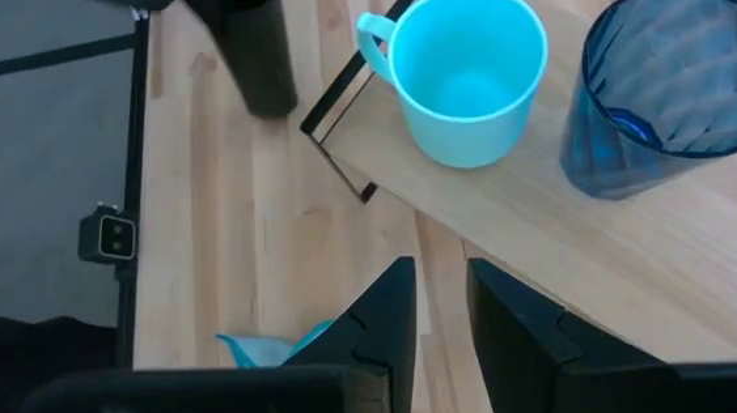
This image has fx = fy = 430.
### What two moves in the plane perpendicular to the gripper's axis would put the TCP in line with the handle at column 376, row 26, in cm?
Left by 3.1 cm / up by 6.5 cm

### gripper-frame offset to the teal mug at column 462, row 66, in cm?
Right by 2.5 cm / up by 4.1 cm / forward by 21.5 cm

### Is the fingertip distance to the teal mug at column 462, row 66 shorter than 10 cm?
No

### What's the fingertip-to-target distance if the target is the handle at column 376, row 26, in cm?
19.5 cm

